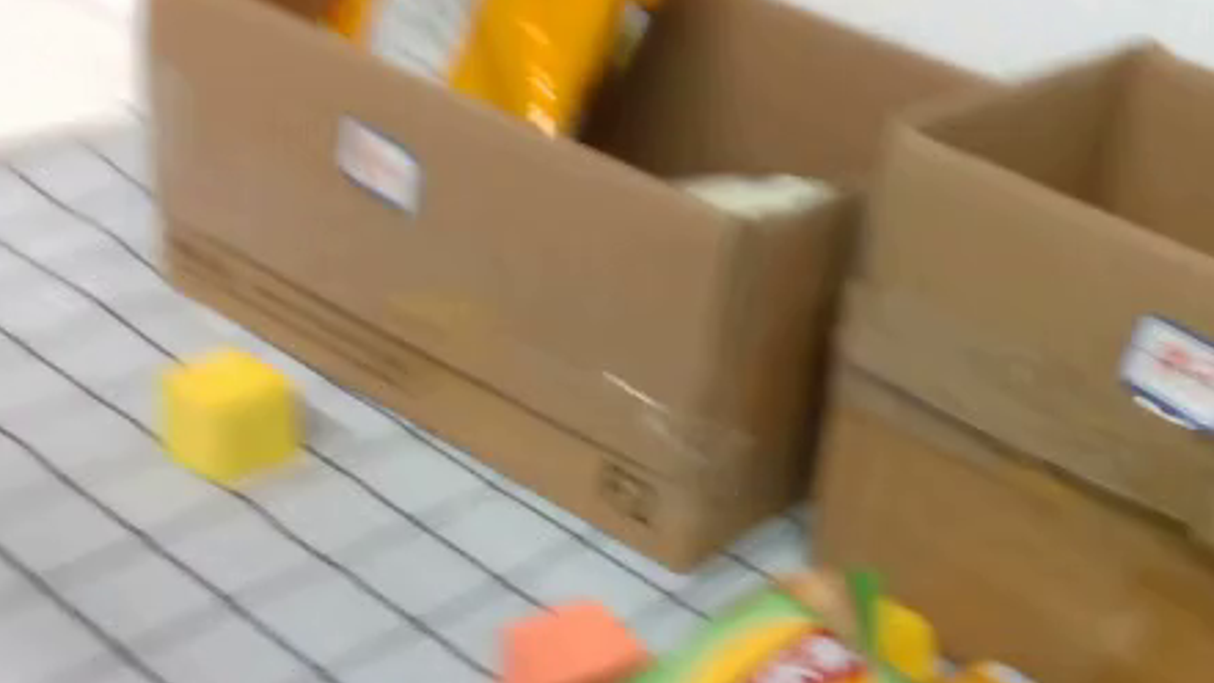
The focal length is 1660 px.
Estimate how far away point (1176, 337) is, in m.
0.476
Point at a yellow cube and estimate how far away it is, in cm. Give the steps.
Position in the image: (232, 419)
Opposite edges: (163, 437), (293, 394)
Size in pixels = √((293 − 163)² + (437 − 394)²) = 137 px
Physical size ≈ 4.7 cm
Depth = focal length × physical size / size in pixels = 1660 × 4.7 / 137 = 56.9 cm
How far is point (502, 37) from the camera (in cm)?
65.7
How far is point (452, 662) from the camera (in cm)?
55.7
